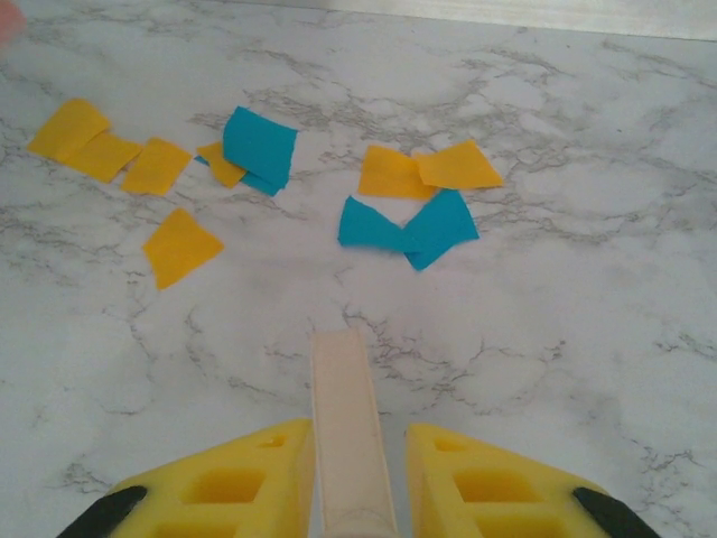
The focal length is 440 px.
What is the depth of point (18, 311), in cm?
28.3
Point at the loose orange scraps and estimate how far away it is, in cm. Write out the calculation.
Location: (179, 244)
Edges: (153, 274), (201, 226)
Span in the image = sqrt((201 - 153)**2 + (274 - 226)**2) = 68 px
Real span ~ 4.7 cm
Distance = focal length * real span / span in the image = 440 * 4.7 / 68 = 30.4 cm
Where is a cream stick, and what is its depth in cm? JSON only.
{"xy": [348, 416], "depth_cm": 8.9}
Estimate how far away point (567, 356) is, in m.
0.286
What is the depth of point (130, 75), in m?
0.390
